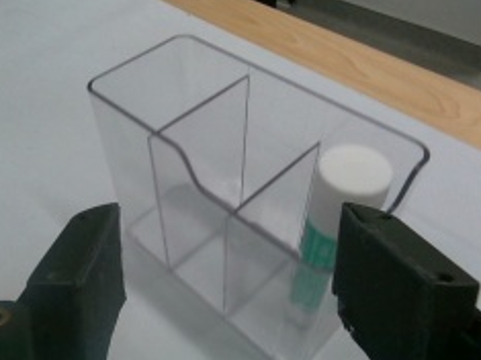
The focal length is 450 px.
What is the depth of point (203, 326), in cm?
22.6
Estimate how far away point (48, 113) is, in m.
0.35
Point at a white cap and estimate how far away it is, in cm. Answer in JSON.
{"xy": [355, 170], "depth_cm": 15.4}
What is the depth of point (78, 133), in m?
0.33
